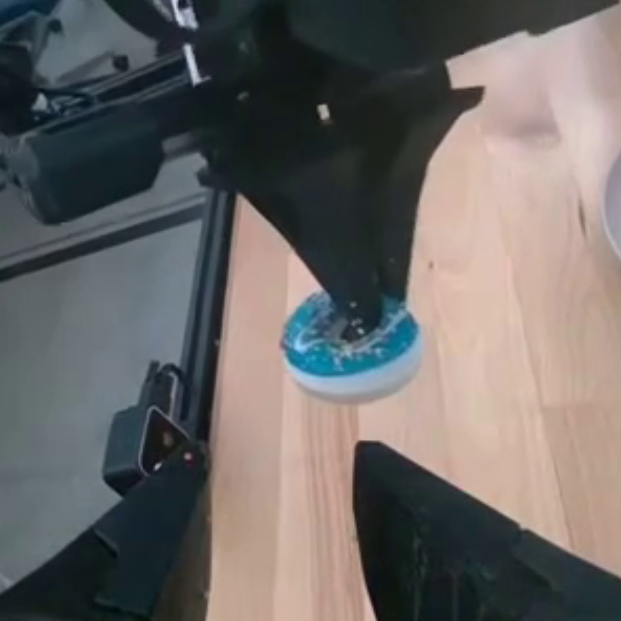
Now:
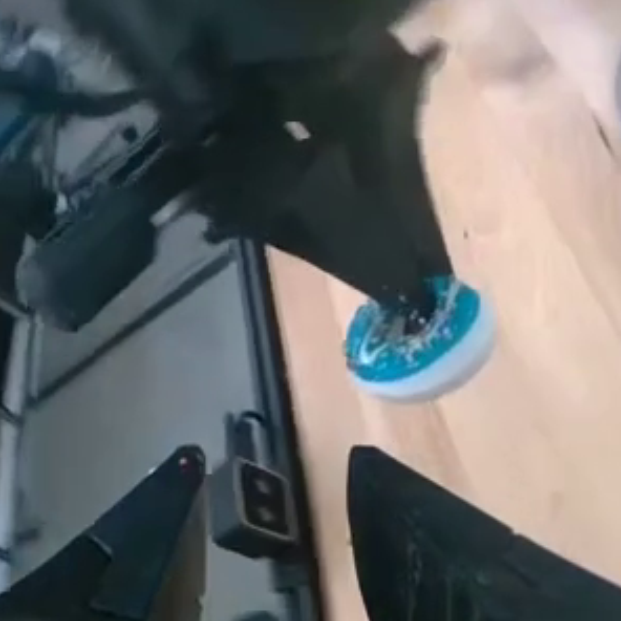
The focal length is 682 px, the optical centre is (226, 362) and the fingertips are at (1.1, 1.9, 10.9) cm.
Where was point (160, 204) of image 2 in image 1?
[172, 133]
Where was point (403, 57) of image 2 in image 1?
[447, 90]
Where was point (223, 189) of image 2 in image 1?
[231, 141]
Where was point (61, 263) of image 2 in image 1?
[61, 157]
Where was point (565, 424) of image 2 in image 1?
[466, 467]
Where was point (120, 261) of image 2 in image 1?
[129, 173]
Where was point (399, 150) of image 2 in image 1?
[406, 169]
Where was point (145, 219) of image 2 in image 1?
[157, 142]
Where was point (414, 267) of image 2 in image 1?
[376, 280]
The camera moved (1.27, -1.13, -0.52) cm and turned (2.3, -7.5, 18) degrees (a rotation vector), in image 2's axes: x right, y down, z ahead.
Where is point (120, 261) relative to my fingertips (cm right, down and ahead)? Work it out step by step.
Match in image 1: (129, 173)
Lens distortion: small
Corrected for the turn = (129, 173) rotated by (-2.3, 7.5, -18) degrees = (170, 229)
Shift in x = 170 - 120 = 50 px
Pixels from centre = 170 - 226 = -56 px
Depth = (focal length × move right - pixels from centre × move ahead) / shift = (682 × 1.27 - (-56) × (-0.52)) / 50 = (866.14 - 29.12) / 50 = 837.02 / 50 = 16.7 cm
Right of the camera = (x - centre x) × depth / focal length = (120 - 226) × 16.7 / 682 = -2.6 cm
Down from the camera = (y - centre y) × depth / focal length = (261 - 362) × 16.7 / 682 = -2.5 cm
Offset = (right, down, depth) - fingertips = (-2.6, -2.5, 16.7) - (1.1, 1.9, 10.9) = (-3.7, -4.4, 5.8) cm
Between the fingers? no
